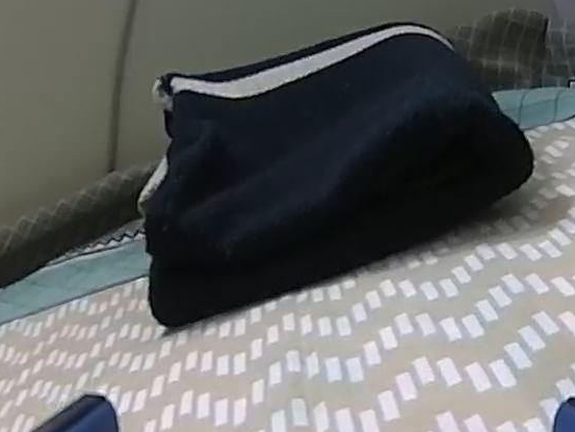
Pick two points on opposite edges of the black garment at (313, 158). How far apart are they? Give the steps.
True span ≈ 16.2 cm
Opposite edges: (146, 208), (495, 104)
Span in pixels = √((495 - 146)² + (208 - 104)²) = 364 px
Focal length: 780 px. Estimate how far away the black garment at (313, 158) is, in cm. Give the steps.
Depth = focal length × true span / span in pixels = 780 × 16.2 / 364 = 34.7 cm
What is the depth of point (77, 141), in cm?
56.0
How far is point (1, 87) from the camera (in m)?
0.539
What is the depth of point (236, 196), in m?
0.364
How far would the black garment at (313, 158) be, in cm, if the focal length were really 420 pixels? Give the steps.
Depth = focal length × true span / span in pixels = 420 × 16.2 / 364 = 18.7 cm
